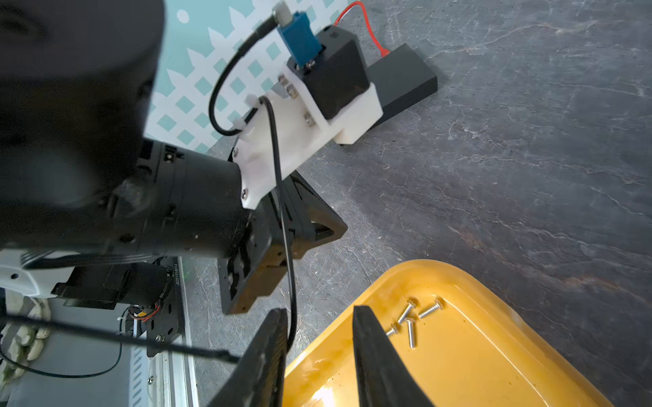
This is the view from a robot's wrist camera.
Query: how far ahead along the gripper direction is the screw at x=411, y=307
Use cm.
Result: 9.5 cm
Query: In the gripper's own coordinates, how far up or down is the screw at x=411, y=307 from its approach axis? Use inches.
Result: down by 4.2 in
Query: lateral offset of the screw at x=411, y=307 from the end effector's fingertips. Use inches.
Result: right by 3.5 in
